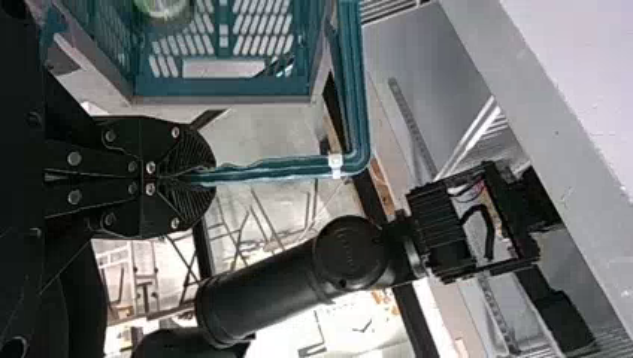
By what amount is pixel <166, 63> deeper than pixel <362, 267>, in m? No need to be exact. 0.05
I need the actual distance from pixel <308, 275> to pixel <344, 266>, not the on-screen one. [m] No need to be exact. 0.04
What distance separates pixel <245, 41> from the camera, in m? No need to be exact. 0.39
Say how far pixel <160, 57> is from pixel <245, 41>. [m] No need to be exact. 0.10
Is pixel <317, 291> out past 0.5 meters from the camera? (Y/N) N.
